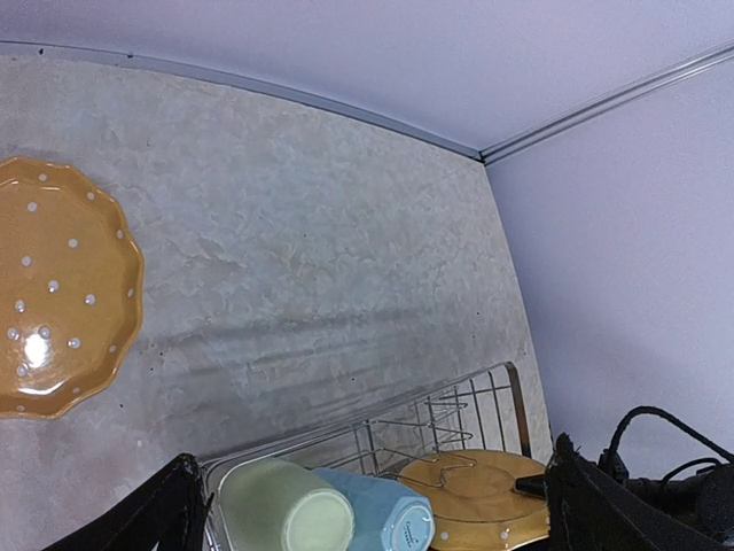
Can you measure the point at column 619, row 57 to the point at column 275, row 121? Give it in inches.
They're about 24in apart.
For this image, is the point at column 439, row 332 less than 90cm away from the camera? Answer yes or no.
Yes
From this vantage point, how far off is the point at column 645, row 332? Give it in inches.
Estimated at 27in.
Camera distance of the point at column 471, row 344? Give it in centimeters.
About 63cm from the camera.
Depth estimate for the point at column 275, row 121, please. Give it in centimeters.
I'd estimate 46cm.
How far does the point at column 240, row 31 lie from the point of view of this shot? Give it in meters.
0.38m.
